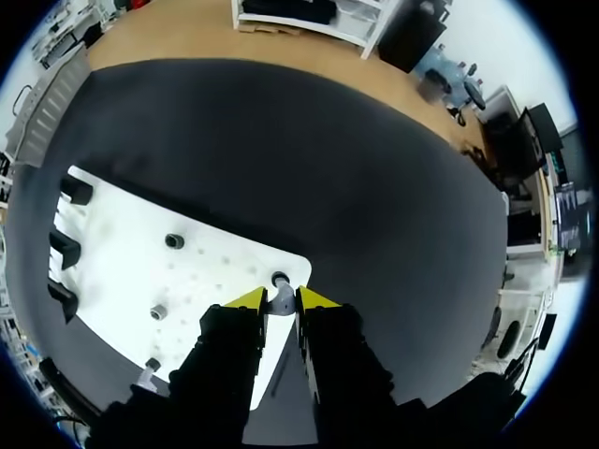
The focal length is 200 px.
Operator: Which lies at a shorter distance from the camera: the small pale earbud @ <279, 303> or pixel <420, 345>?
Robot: The small pale earbud @ <279, 303>, it seems.
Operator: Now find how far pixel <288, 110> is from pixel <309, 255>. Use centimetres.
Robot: Roughly 12.9 cm.
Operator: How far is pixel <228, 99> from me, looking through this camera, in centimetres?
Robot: That's 15.9 cm.
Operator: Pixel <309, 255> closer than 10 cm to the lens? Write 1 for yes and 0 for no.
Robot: 0
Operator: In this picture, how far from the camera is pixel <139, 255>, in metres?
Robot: 0.125 m from the camera.
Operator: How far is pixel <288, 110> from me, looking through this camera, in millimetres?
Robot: Approximately 164 mm.
